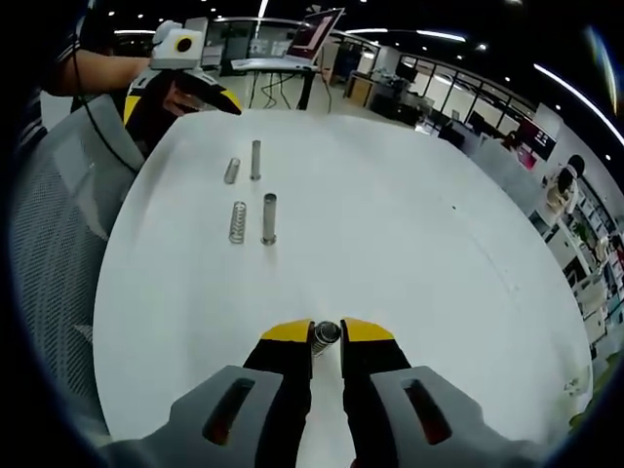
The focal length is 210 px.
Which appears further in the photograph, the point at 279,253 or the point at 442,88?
the point at 442,88

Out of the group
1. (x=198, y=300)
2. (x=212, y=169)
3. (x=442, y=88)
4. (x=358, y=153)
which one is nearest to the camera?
(x=198, y=300)

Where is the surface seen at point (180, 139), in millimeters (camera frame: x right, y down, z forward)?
(-301, -195, 338)

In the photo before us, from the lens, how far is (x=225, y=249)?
0.196 m

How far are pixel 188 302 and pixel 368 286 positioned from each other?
17.4 cm

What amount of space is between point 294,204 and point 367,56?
249.04 inches

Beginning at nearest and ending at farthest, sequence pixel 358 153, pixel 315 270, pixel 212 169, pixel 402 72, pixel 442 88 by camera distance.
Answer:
pixel 315 270
pixel 212 169
pixel 358 153
pixel 402 72
pixel 442 88

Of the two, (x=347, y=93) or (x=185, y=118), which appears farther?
(x=347, y=93)

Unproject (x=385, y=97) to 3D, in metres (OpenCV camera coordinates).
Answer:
(1.584, -3.286, 4.140)

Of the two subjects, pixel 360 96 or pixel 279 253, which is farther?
pixel 360 96

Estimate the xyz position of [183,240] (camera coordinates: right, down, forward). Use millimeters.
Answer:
(-148, 11, 188)

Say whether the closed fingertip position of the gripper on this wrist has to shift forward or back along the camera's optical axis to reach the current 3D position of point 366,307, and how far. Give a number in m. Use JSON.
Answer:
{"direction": "forward", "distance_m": 0.060}

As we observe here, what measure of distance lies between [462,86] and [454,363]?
6.206m

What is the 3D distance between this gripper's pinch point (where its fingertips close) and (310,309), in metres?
0.050

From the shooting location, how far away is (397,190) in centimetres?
35.2

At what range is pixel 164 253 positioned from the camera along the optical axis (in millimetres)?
171

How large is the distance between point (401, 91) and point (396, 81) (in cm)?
28.8

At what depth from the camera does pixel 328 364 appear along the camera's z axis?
5.57 inches

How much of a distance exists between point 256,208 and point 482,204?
56.7cm

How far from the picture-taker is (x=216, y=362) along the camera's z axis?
121 millimetres

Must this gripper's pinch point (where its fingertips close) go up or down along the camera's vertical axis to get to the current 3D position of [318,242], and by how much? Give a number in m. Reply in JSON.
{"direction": "up", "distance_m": 0.049}

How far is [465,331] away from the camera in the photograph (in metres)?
0.179

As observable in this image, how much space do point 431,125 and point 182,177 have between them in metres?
6.066

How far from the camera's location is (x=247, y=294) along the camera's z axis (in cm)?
16.9

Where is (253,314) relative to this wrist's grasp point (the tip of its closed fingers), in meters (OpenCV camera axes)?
(-0.062, 0.009, 0.032)

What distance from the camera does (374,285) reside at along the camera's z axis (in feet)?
0.671

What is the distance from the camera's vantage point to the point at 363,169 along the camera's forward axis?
0.378 meters
